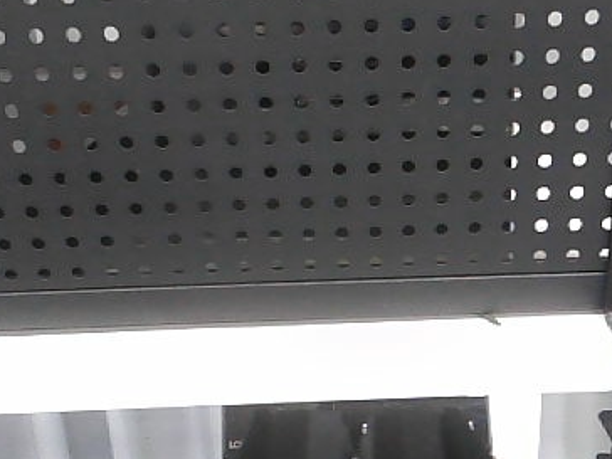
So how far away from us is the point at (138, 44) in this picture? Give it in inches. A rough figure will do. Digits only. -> 15
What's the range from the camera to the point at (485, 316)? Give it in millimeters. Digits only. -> 412
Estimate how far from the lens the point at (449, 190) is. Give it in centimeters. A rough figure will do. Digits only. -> 39
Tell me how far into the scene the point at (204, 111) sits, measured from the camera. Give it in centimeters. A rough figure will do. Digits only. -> 38
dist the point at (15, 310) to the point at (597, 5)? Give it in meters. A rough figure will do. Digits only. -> 0.31
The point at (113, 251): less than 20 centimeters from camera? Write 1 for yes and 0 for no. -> 0
